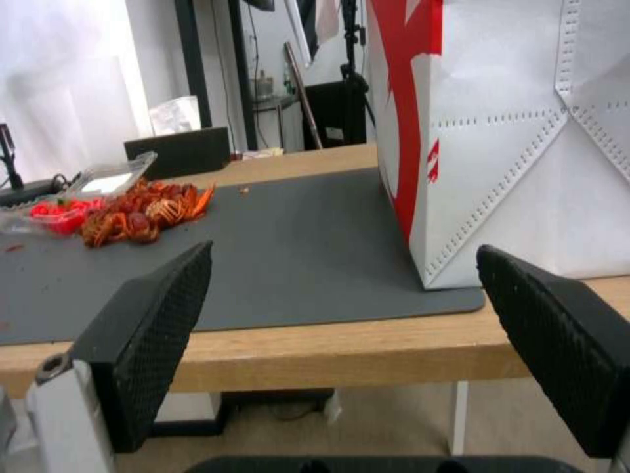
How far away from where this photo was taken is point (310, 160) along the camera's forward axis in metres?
0.726

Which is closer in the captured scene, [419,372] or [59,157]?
[419,372]

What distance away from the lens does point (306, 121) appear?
281.7 cm

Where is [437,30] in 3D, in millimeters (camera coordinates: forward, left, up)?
(195, -75, 96)

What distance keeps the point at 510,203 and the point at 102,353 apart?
9.62 inches

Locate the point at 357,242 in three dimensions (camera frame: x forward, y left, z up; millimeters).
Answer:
(333, -43, -4)

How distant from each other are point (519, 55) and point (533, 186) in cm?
6.8

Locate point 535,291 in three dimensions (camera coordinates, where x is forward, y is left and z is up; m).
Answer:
(0.089, -0.062, -0.011)

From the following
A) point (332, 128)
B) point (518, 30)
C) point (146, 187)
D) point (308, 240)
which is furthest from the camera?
point (332, 128)

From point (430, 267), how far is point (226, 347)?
15.7 cm

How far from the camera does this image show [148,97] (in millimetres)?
852

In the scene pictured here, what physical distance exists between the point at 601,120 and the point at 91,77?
101.3 cm

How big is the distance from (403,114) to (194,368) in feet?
0.716

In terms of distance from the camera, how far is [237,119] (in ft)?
4.509

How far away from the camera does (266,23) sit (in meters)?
2.619

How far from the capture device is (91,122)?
2.777 ft

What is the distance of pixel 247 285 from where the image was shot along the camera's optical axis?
296 millimetres

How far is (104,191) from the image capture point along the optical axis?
0.599 meters

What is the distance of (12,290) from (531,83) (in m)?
0.526

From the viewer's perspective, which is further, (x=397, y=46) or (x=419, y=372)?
(x=397, y=46)

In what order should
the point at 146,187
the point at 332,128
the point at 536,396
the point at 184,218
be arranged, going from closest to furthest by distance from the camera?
the point at 184,218, the point at 146,187, the point at 536,396, the point at 332,128

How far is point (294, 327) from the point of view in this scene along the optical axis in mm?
233

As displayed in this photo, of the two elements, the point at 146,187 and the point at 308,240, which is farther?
the point at 146,187
